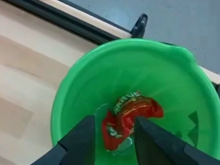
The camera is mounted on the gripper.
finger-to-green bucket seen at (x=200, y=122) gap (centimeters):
16.1
